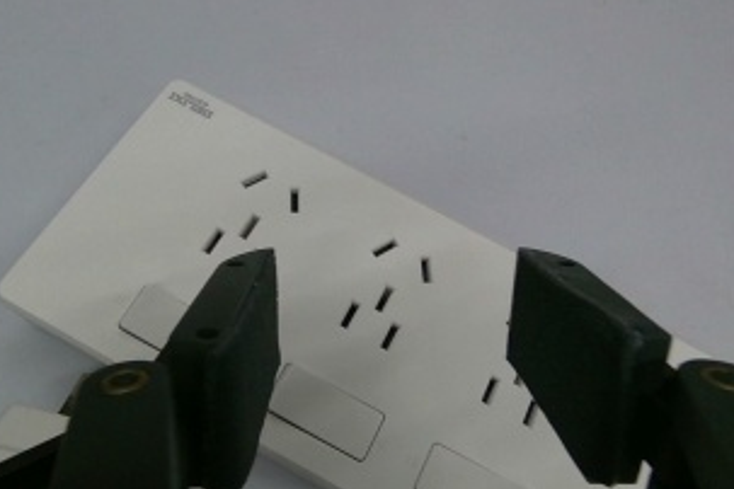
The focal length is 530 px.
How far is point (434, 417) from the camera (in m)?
0.141
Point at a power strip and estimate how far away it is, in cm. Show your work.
Location: (405, 422)
Edges: (294, 469), (434, 214)
Apparent span = √((434 - 294)² + (469 - 214)²) = 291 px
Real span ≈ 8.4 cm
Distance from the camera = focal length × real span / apparent span = 530 × 8.4 / 291 = 15.3 cm
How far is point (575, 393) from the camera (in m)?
0.088
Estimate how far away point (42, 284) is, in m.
0.140
